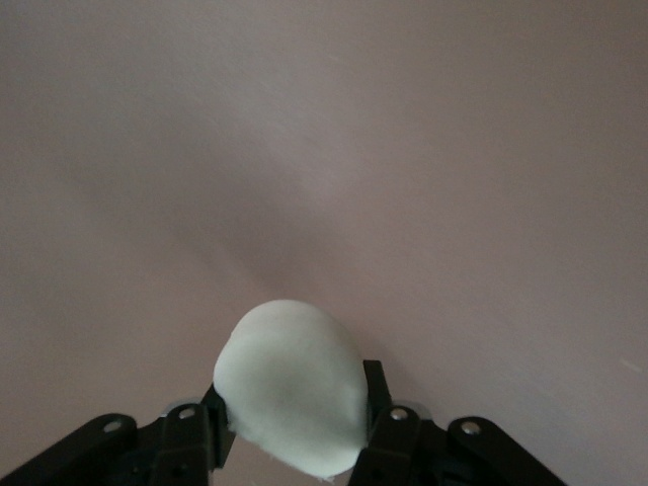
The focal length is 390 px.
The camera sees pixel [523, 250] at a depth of 24.0 centimetres.
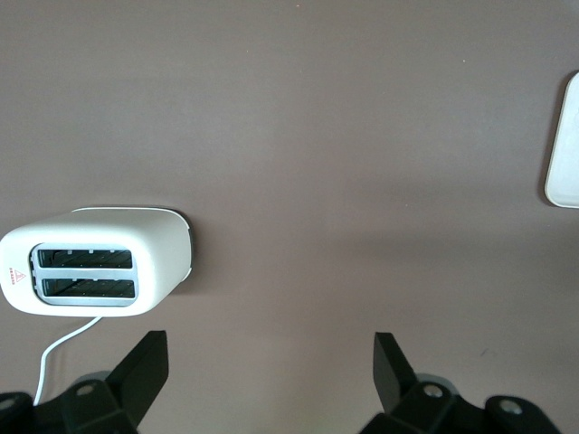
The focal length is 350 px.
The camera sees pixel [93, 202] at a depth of 61.4 centimetres.
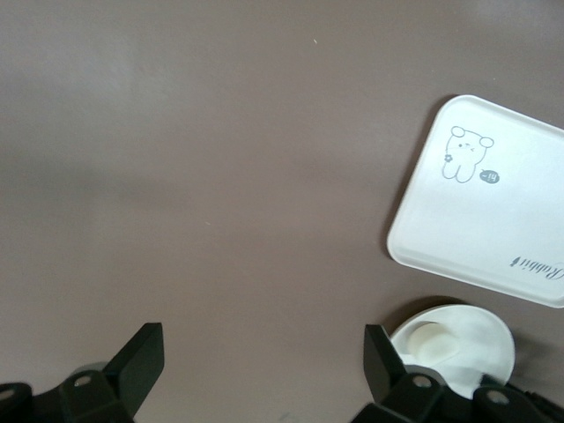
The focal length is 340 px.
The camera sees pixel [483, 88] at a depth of 40.6 centimetres.
